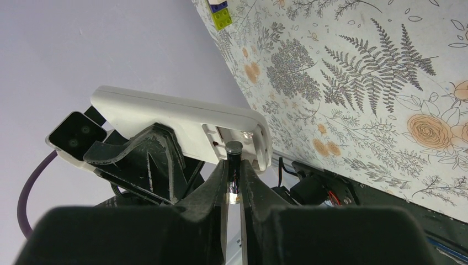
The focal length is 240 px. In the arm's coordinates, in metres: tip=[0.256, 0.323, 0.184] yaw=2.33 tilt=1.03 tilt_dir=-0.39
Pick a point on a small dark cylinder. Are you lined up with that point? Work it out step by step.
Small dark cylinder: at (234, 165)
Going straight down, the gripper lands at: (429, 36)
Gap right in the image ≈ 0.003 m
Gap up in the image ≈ 0.011 m, ignoring height (the point only appears below the landing spot because of the viewpoint)
Image right, in the arm's axes = (cos(yaw), sin(yaw)) = (cos(2.33), sin(2.33)) = (-0.688, 0.725)
Image up, in the arm's axes = (-sin(yaw), cos(yaw)) = (-0.725, -0.688)
Move = gap right × image right + gap up × image up = 0.003 × (-0.688, 0.725) + 0.011 × (-0.725, -0.688) = (-0.010, -0.005) m
Target = tip + move = (0.256, 0.323) + (-0.010, -0.005) = (0.246, 0.318) m
Distance to move = √((-0.010)² + (-0.005)²) = 0.011 m
Lined up (within 0.02 m)? 0.011 < 0.02, so yes
